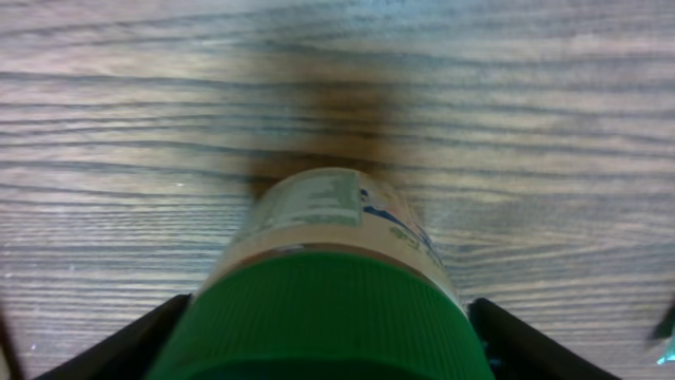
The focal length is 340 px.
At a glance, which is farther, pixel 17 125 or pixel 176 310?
pixel 17 125

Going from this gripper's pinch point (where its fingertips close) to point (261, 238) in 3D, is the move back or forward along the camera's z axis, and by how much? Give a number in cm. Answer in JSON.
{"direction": "back", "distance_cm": 1.8}

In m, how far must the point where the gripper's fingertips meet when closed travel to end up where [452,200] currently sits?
0.061

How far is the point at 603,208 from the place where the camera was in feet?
0.407

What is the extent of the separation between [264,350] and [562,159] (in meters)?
0.118

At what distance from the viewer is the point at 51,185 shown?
4.99 inches

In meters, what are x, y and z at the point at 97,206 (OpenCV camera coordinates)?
(-0.090, 0.007, 0.129)

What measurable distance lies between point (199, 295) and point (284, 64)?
0.247 ft

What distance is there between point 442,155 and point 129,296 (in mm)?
138

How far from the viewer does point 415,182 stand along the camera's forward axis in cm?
12.3

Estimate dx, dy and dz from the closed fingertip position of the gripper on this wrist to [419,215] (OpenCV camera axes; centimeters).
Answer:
(3.2, -2.5, 3.2)

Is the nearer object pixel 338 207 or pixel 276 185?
pixel 338 207

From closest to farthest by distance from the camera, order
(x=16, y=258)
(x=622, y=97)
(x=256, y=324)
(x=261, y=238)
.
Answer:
1. (x=256, y=324)
2. (x=261, y=238)
3. (x=622, y=97)
4. (x=16, y=258)

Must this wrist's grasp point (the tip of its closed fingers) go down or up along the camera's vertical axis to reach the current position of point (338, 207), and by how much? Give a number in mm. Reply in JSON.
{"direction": "up", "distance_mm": 30}

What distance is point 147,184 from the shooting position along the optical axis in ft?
0.412

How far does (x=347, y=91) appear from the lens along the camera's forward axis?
0.113 meters

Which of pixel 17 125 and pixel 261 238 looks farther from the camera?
pixel 17 125

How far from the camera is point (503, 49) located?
10.8cm

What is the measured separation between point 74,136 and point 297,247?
10.4 cm

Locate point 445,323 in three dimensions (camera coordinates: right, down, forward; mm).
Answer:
(20, 24, 62)

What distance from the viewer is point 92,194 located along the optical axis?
5.02 inches

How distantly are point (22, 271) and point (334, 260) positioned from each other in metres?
0.150

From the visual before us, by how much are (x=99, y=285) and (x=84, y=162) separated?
2.09 inches

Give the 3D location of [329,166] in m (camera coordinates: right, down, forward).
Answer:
(-0.002, -0.008, 0.122)

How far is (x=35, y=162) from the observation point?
0.124m

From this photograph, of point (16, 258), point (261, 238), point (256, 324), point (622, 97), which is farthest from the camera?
point (16, 258)

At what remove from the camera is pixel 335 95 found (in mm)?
114
